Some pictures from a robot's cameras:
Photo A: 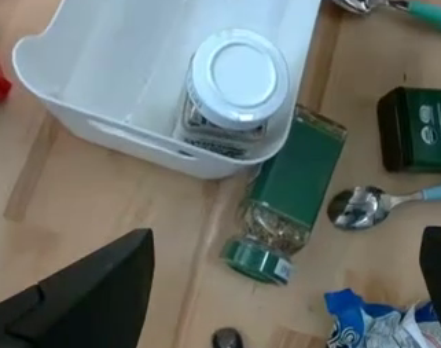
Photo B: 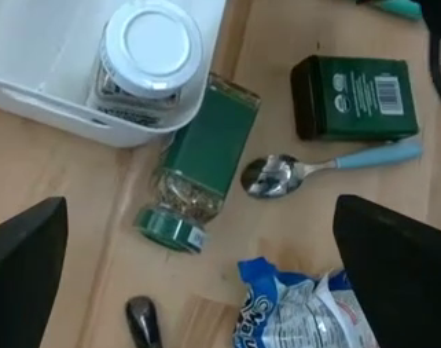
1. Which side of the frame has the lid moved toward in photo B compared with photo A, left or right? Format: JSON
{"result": "left"}
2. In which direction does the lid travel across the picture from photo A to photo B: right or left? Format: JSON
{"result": "left"}
